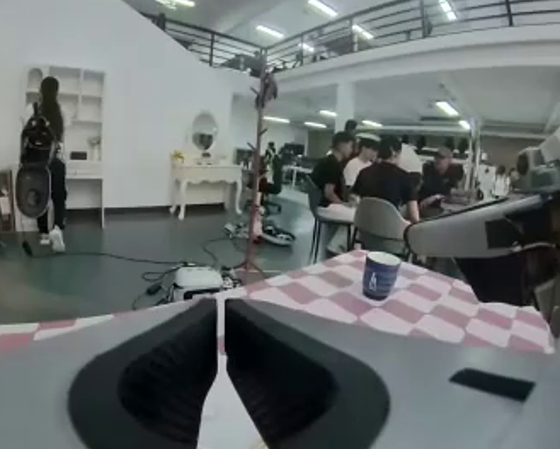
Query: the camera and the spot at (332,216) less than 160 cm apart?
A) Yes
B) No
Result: B
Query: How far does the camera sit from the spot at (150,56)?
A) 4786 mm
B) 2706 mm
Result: B
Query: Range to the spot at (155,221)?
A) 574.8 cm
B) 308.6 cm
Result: B
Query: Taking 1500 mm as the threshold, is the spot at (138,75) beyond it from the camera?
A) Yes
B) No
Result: A
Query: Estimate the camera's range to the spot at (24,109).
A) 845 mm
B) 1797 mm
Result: B
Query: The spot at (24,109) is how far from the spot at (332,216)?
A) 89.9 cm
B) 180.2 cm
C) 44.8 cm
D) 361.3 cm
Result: D
